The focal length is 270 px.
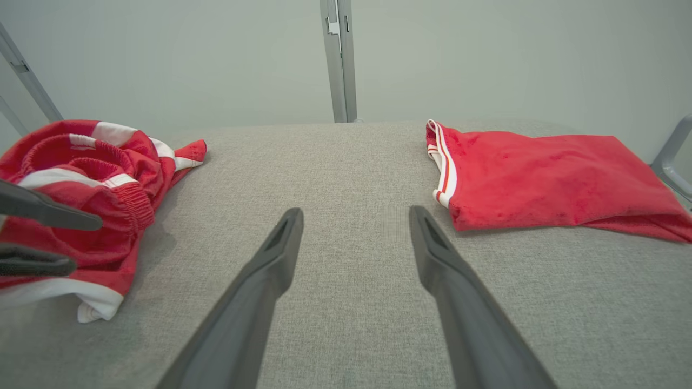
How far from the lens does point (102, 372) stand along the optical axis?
175mm

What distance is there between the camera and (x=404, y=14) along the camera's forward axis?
61.4cm

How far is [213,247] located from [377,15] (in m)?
0.636

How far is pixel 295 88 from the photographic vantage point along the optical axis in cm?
73.4

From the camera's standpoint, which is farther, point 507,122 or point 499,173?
point 507,122

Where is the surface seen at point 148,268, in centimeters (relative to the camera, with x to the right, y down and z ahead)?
(-17.2, 6.7, 23.1)

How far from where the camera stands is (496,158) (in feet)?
0.927

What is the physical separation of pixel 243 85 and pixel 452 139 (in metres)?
0.632

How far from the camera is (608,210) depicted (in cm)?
21.9

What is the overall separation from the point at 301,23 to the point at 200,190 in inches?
20.77

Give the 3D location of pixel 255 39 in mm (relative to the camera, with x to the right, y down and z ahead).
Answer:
(-225, -390, 667)

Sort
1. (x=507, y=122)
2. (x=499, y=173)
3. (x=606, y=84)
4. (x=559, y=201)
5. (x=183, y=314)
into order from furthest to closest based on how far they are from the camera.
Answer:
(x=606, y=84) > (x=507, y=122) > (x=499, y=173) > (x=559, y=201) > (x=183, y=314)

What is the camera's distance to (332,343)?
174mm

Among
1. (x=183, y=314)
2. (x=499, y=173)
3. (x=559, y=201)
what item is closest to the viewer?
(x=183, y=314)

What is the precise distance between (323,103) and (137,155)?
1.813 feet

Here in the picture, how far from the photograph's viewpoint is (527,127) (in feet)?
1.268

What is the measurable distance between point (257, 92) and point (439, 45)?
1.632 ft

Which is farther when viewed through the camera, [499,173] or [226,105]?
[226,105]

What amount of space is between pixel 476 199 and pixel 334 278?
0.141 meters

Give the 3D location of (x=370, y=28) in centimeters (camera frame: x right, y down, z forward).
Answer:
(6.3, -40.0, 64.0)

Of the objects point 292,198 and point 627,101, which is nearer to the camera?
point 292,198

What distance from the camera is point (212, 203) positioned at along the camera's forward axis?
289 millimetres

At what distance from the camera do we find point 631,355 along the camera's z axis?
153 mm
